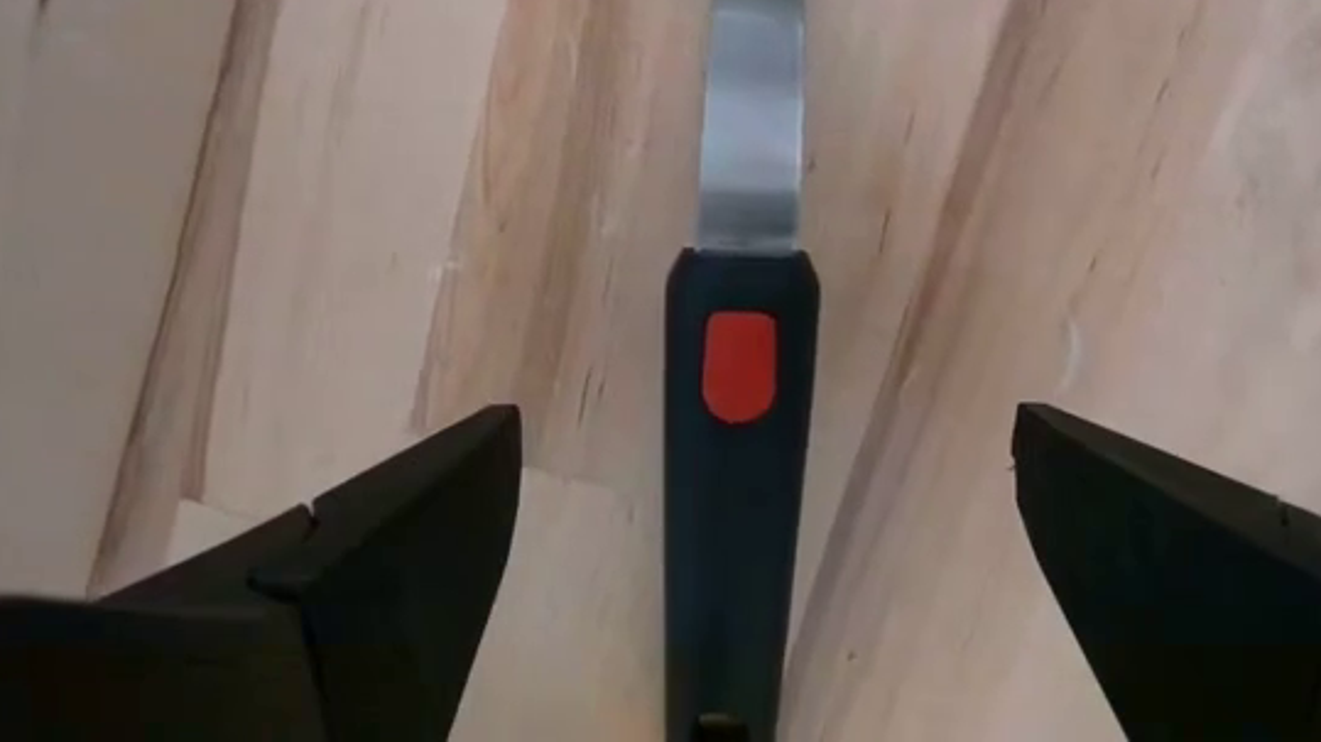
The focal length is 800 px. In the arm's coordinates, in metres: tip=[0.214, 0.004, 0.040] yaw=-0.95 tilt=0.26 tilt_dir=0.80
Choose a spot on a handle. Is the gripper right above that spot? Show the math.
Handle: pixel (738, 297)
Spot straight below the gripper: (768, 408)
Error right in the image ≈ -0.005 m
Error up in the image ≈ 0.018 m
Image right, in the arm's axes = (cos(yaw), sin(yaw)) = (cos(-0.95), sin(-0.95)) = (0.582, -0.813)
Image up, in the arm's axes = (-sin(yaw), cos(yaw)) = (0.813, 0.582)
Move = error right * image right + error up * image up = -0.005 * (0.582, -0.813) + 0.018 * (0.813, 0.582) = (0.012, 0.015) m
Target = tip + move = (0.214, 0.004) + (0.012, 0.015) = (0.226, 0.019) m
Length of the move = sqrt(0.012^2 + 0.015^2) = 0.019 m
Lined up (within 0.02 m)? 0.019 < 0.02, so yes
